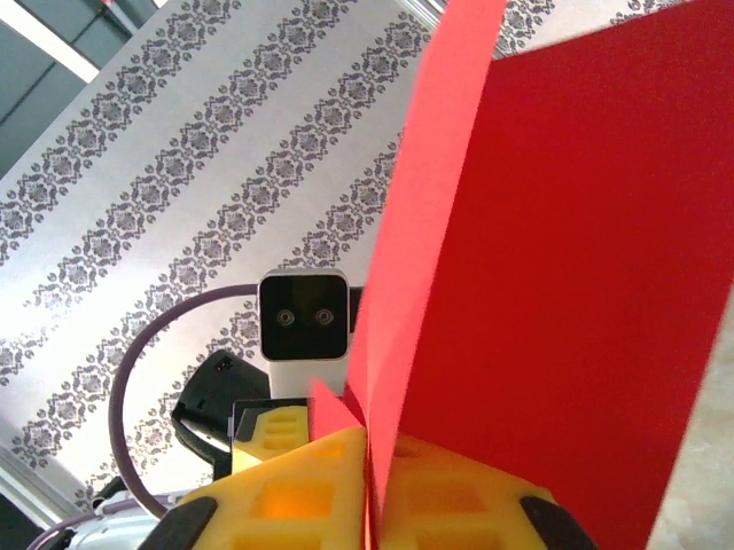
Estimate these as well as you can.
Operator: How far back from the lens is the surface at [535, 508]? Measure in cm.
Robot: 6.1 cm
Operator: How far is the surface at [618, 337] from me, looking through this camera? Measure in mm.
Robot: 148 mm
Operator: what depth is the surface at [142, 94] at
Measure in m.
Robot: 0.741 m
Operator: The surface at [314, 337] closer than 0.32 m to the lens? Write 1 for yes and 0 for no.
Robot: 1
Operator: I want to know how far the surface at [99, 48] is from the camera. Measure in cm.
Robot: 242.4 cm
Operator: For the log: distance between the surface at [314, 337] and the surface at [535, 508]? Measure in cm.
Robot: 16.2 cm
